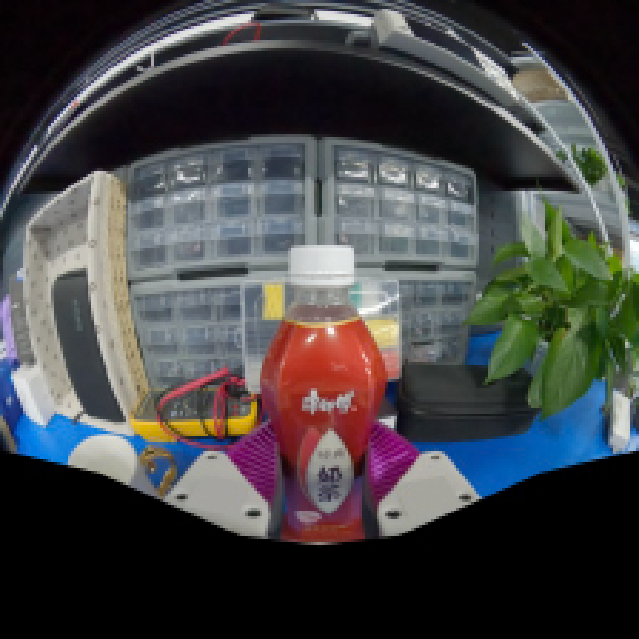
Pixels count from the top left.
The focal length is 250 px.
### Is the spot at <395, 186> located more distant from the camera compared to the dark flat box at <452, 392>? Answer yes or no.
Yes.

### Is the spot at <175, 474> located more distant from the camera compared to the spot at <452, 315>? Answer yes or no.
No.

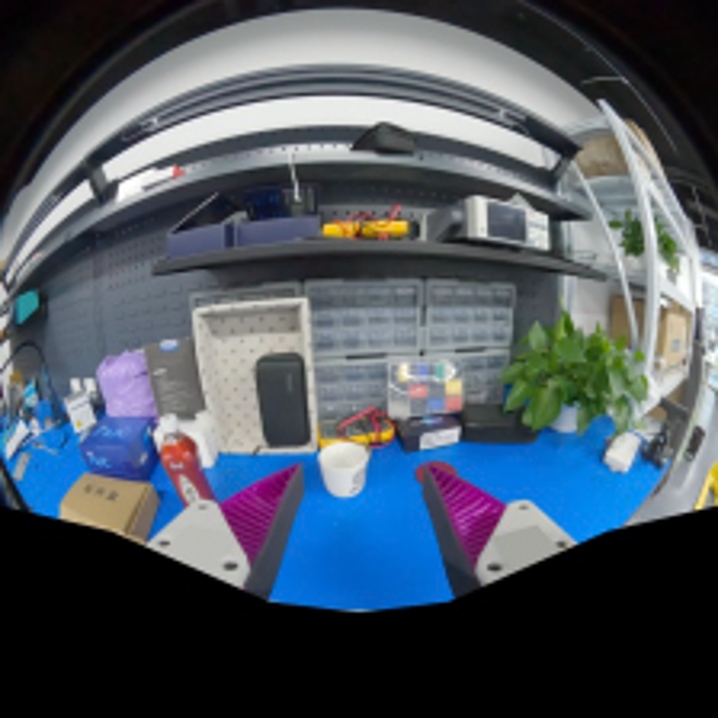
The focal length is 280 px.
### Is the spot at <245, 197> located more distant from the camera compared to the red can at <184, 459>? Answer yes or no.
Yes.

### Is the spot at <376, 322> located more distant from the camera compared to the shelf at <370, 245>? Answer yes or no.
Yes.

